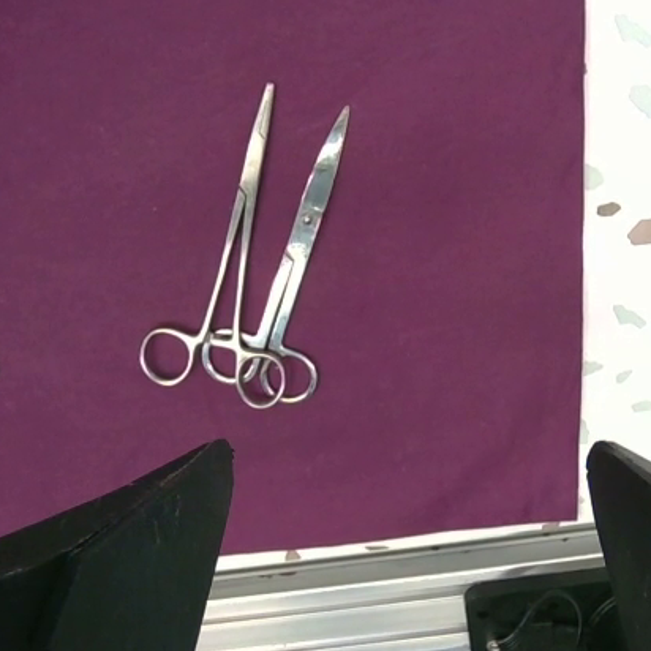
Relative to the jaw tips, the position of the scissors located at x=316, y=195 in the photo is higher.
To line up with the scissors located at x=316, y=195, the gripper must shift left.
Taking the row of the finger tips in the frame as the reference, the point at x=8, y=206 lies above it.
